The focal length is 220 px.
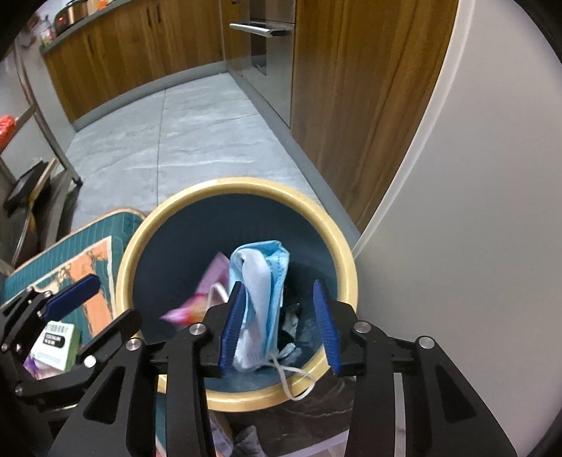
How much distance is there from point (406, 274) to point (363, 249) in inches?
2.65

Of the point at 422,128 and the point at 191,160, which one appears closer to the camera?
the point at 422,128

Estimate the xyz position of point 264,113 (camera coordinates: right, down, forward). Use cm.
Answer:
(-6.4, -45.4, 78.3)

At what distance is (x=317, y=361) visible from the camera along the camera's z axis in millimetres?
164

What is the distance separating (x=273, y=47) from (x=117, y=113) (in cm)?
121.5

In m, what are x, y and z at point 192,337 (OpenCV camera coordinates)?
(-0.032, 0.040, 0.069)

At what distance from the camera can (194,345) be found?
0.217 ft

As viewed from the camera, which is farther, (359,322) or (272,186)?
(272,186)

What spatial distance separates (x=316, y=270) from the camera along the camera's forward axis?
27.7 cm

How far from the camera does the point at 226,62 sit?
113.2 centimetres

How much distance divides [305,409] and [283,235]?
1.139 feet

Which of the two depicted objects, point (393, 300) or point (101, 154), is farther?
point (101, 154)

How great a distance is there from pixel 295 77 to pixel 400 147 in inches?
13.39

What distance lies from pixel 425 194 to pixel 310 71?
392 mm

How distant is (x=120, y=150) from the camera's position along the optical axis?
764 millimetres

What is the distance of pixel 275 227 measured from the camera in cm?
30.9

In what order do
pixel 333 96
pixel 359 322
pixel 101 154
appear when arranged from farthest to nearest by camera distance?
pixel 101 154, pixel 333 96, pixel 359 322

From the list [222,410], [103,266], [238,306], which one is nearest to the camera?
[238,306]

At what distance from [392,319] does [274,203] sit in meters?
0.195

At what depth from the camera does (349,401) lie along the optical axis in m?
0.329

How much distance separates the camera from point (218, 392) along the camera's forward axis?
0.495ft

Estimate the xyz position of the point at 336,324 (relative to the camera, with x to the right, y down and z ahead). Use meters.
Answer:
(0.023, 0.039, 0.082)

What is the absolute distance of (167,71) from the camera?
3.367ft
